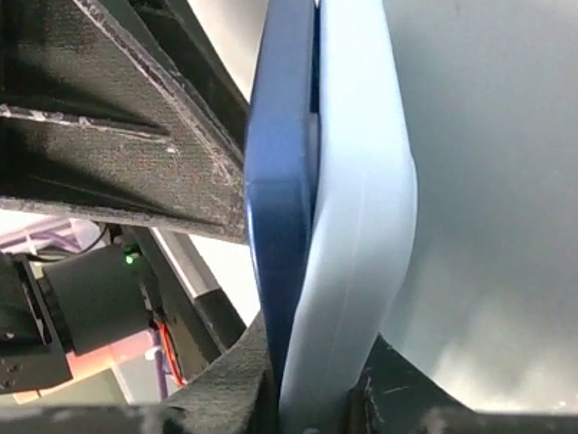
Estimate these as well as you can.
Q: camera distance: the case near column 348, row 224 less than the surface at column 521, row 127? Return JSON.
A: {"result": true}
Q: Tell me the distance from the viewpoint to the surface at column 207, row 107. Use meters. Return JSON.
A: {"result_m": 0.137}
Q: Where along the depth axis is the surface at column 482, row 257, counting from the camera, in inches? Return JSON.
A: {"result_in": 4.7}
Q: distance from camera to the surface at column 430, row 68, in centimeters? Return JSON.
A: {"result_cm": 11.6}
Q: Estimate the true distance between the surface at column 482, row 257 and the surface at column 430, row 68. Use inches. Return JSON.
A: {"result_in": 1.6}
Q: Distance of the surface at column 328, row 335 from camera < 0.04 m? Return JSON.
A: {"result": false}
